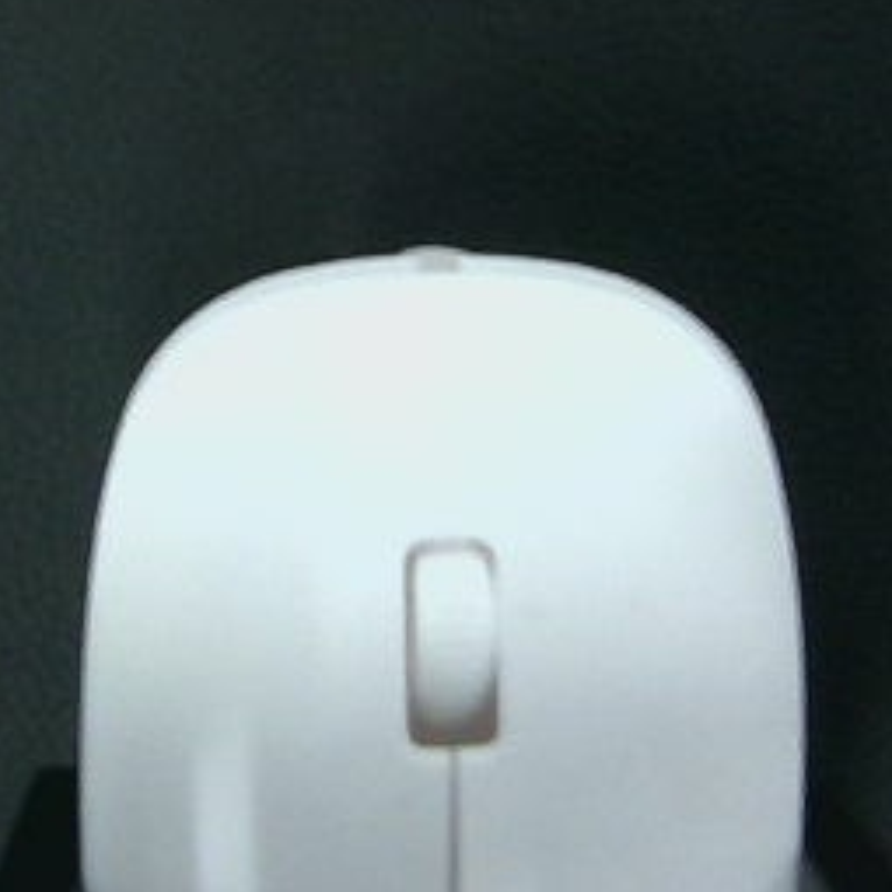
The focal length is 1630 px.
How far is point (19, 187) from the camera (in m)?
0.167
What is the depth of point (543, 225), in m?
0.171
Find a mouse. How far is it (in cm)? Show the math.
Pixel: (446, 725)
Endpoints: (85, 671), (799, 671)
Size in pixels = 799 − 85 = 714 px
Real size ≈ 6.0 cm
Distance from the camera = focal length × real size / size in pixels = 1630 × 6.0 / 714 = 13.7 cm
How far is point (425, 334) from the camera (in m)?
0.137
